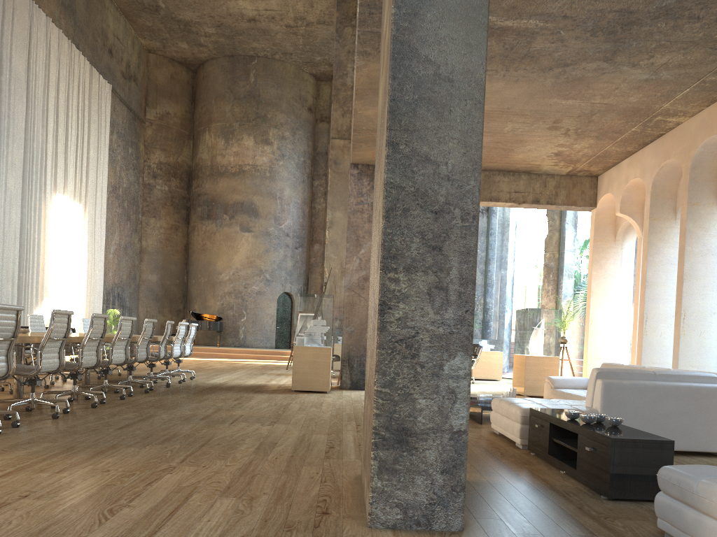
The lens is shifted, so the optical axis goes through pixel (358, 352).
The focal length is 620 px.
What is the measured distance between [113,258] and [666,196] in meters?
17.9

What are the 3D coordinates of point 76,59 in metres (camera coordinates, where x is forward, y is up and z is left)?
(17.28, 8.21, 7.91)

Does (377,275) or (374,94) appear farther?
(374,94)

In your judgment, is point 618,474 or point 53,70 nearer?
point 618,474

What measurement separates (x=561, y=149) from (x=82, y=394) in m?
7.43

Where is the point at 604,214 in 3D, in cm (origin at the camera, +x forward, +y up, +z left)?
(1062, 237, -425)

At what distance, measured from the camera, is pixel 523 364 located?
422 inches

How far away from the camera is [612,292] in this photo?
10669 millimetres

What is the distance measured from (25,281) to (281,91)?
1330 centimetres

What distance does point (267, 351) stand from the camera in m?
21.7

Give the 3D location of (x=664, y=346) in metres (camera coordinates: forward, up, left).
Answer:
(8.76, 0.07, -4.36)

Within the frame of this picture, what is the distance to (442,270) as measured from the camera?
283 centimetres

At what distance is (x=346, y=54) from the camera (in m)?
17.4

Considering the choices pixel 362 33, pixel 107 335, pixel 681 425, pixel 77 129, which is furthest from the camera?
pixel 77 129

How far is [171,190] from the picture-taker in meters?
24.6

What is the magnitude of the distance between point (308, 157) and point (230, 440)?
2193 cm

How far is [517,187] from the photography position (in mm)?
10530

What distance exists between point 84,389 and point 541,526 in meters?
7.32

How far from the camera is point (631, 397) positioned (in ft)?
17.2

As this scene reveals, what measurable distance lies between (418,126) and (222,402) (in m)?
5.56

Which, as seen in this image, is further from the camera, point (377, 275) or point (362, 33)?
point (362, 33)

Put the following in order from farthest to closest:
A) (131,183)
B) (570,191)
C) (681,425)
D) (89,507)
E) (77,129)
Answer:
1. (131,183)
2. (77,129)
3. (570,191)
4. (681,425)
5. (89,507)

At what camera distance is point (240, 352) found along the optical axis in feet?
71.1
